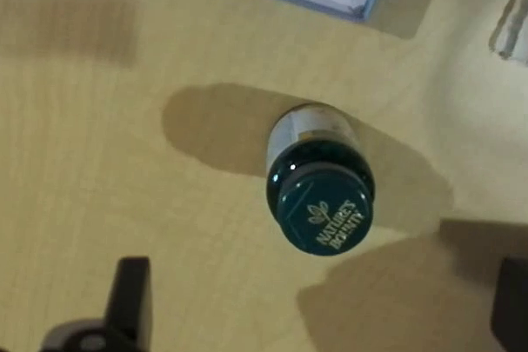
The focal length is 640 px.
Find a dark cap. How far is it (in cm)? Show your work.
Pixel: (325, 203)
Opposite edges: (276, 208), (371, 208)
Size in pixels = 371 − 276 = 95 px
Real size ≈ 4.0 cm
Depth = focal length × real size ÷ size in pixels = 640 × 4.0 ÷ 95 = 26.9 cm
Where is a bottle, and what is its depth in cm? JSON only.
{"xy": [317, 169], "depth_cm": 27.2}
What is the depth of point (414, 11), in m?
0.336
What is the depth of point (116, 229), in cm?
40.2
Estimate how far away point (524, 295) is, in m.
0.147
